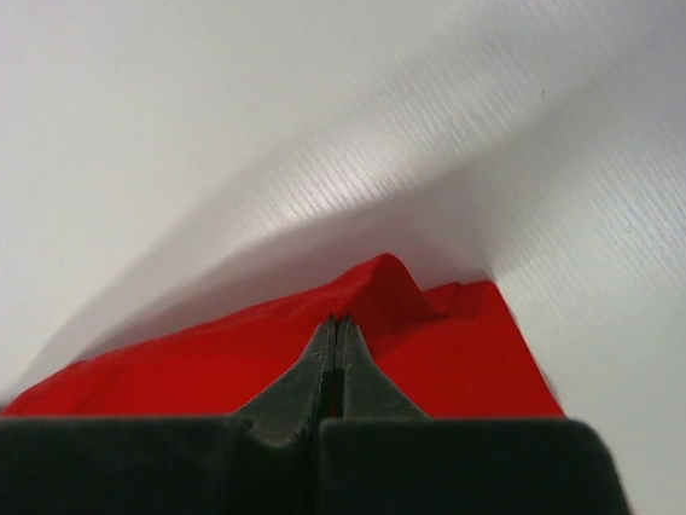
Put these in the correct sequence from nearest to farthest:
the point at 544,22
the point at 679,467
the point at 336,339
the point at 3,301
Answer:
the point at 336,339 → the point at 544,22 → the point at 679,467 → the point at 3,301

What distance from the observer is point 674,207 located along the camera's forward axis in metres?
0.199

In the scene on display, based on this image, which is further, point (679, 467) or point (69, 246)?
point (69, 246)

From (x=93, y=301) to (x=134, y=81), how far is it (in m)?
0.157

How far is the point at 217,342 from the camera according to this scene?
27.8 cm

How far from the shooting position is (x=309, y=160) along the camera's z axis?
0.244m

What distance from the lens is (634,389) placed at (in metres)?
0.233

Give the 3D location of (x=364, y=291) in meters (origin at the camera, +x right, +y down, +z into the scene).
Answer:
(0.011, 0.017, 0.234)

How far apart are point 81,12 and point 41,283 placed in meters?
0.188

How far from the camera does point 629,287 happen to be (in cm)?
21.6

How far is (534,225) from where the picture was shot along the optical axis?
0.723 ft

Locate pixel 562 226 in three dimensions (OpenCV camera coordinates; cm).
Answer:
(10.2, -1.4, 21.7)

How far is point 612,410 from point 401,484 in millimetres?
260

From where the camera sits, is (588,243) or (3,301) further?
(3,301)

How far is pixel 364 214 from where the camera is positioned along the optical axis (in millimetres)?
245

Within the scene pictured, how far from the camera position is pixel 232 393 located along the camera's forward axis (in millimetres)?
285

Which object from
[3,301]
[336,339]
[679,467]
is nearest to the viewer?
[336,339]

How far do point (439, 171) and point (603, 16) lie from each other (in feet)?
0.291

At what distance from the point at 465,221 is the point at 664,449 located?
162 mm

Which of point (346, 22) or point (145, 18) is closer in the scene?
point (346, 22)

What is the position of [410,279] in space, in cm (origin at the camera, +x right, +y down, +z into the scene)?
(3.5, 1.2, 24.3)

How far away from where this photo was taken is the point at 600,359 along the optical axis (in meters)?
0.233

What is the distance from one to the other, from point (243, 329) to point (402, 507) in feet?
0.806
